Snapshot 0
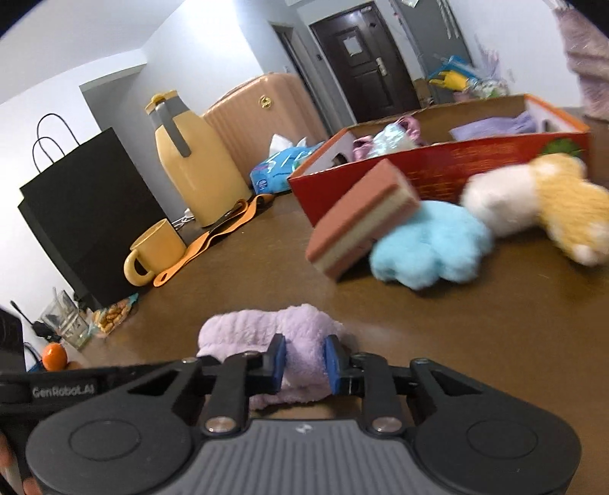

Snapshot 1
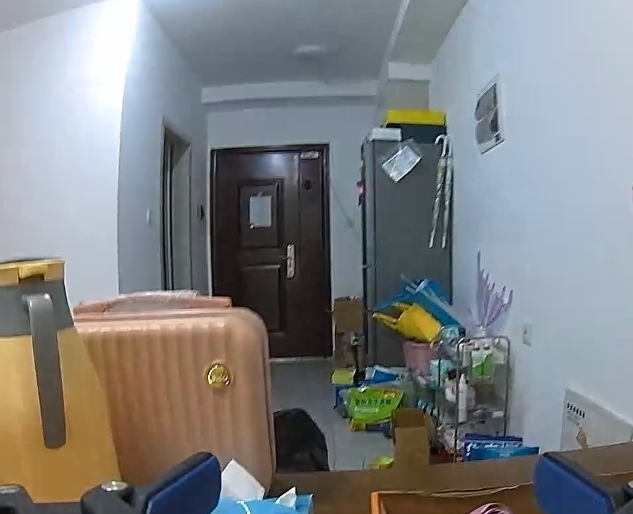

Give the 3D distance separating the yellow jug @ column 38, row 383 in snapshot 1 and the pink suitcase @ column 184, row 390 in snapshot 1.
0.200 meters or so.

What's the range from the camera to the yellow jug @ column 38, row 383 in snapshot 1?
I'd estimate 0.331 meters.

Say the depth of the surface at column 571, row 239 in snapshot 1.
The depth is 1.507 meters.

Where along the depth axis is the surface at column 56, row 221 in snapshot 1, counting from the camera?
Depth: 2.626 meters.

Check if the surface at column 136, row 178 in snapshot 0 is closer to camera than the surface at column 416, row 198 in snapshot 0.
Nope

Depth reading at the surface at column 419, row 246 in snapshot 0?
0.185 meters, roughly.

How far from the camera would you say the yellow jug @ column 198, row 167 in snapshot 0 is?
The depth is 0.511 meters.

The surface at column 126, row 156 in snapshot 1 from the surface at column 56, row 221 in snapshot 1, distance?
My estimate is 0.561 meters.

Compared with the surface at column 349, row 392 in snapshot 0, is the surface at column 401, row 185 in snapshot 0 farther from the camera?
Yep

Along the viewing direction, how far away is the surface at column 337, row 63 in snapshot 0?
It's roughly 3.655 meters from the lens.

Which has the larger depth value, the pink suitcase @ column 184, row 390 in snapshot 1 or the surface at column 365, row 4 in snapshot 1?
That's the surface at column 365, row 4 in snapshot 1.

